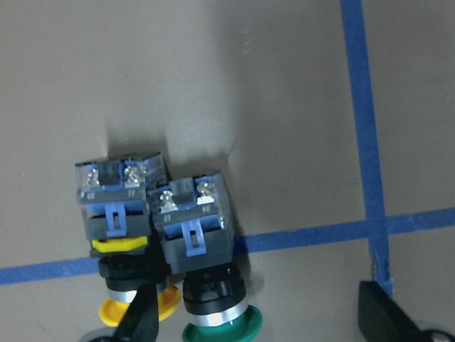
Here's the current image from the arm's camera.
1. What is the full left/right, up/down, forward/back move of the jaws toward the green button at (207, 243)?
2.2cm left, 2.8cm up, 1.3cm back.
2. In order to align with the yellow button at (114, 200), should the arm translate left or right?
Left.
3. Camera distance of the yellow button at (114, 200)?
13.9cm.
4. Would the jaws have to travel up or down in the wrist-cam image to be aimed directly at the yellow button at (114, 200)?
Up.
